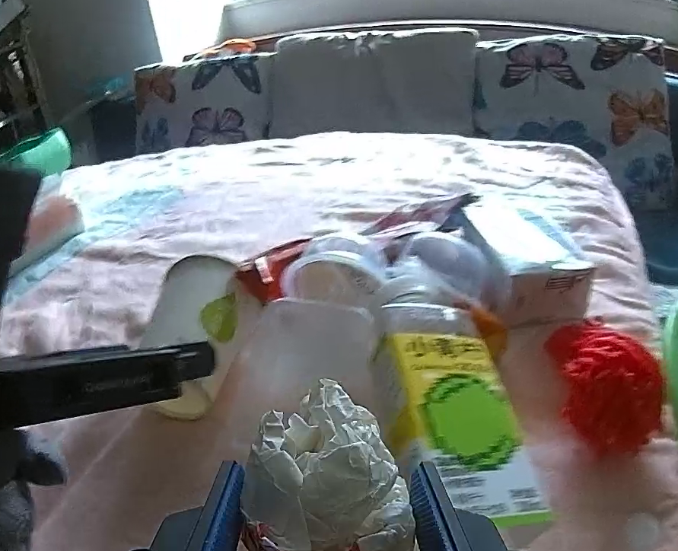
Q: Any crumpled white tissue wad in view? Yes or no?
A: Yes.
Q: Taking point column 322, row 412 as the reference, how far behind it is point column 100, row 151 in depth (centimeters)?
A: Estimated 157.4 centimetres.
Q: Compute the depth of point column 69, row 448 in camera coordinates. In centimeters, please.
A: Around 25.0 centimetres.
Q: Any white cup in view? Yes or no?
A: Yes.
